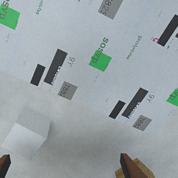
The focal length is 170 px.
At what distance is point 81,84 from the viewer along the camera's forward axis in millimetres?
205

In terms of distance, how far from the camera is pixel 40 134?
186 mm

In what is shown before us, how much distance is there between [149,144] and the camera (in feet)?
0.81

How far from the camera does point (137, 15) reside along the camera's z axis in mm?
181

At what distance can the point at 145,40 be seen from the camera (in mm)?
191

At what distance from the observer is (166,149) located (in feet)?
0.83

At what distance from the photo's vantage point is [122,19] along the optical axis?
0.18 m

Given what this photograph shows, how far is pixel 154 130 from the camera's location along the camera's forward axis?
0.24 metres

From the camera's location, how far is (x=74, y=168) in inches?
10.10
